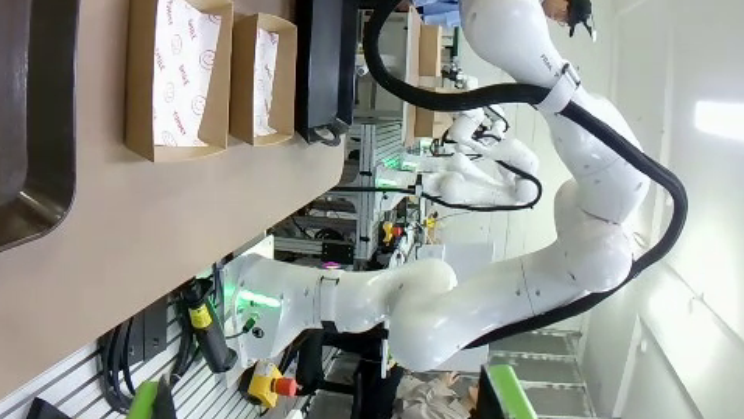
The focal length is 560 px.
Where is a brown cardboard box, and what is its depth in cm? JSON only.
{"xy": [245, 89], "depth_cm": 58.7}
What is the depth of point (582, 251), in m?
0.738
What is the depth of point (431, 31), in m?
2.675
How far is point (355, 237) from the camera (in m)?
2.602
